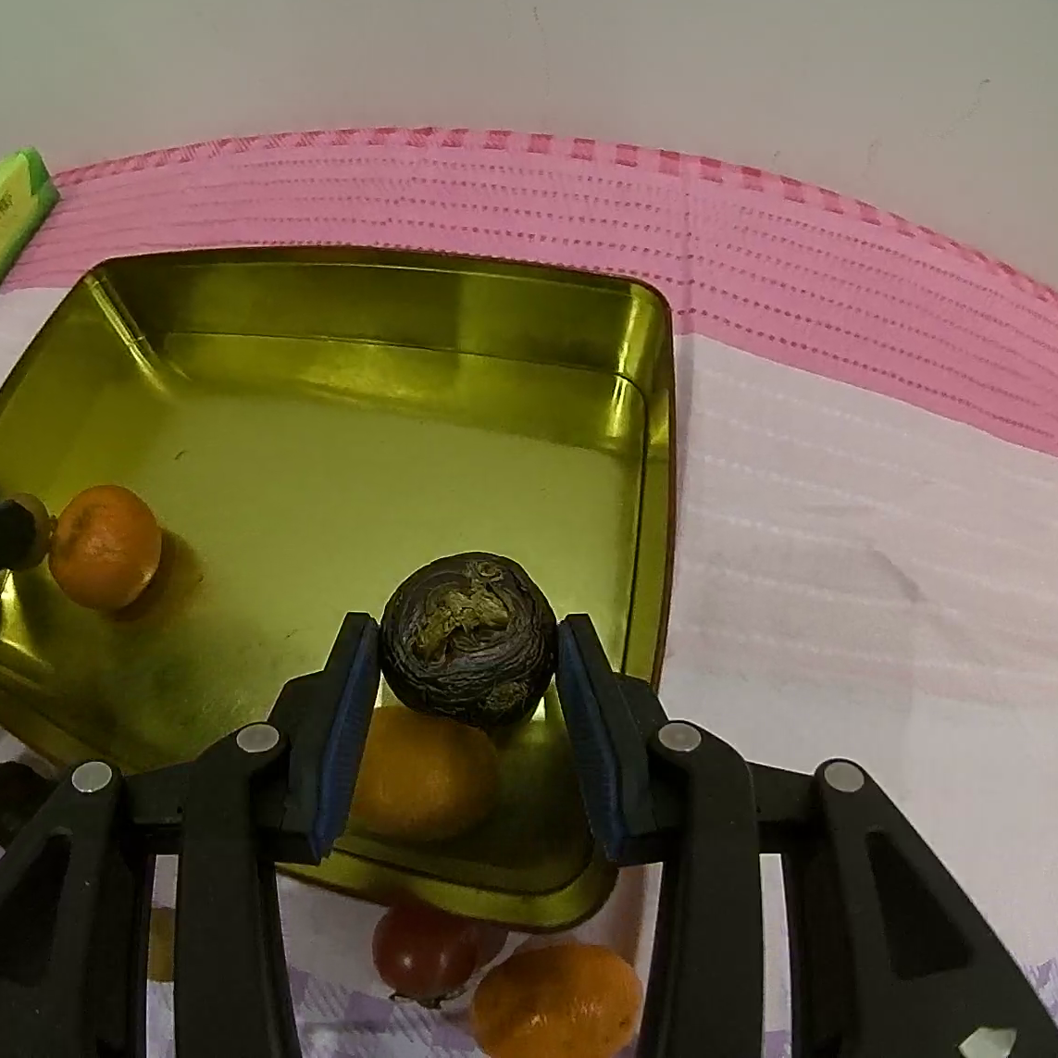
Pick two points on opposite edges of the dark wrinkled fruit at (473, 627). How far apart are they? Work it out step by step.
Physical span ≈ 3.6 cm
Edges: (447, 718), (494, 554)
Apparent span = √((494 - 447)² + (718 - 554)²) = 171 px
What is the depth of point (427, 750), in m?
0.117
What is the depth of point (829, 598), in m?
0.156
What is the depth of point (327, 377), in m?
0.212
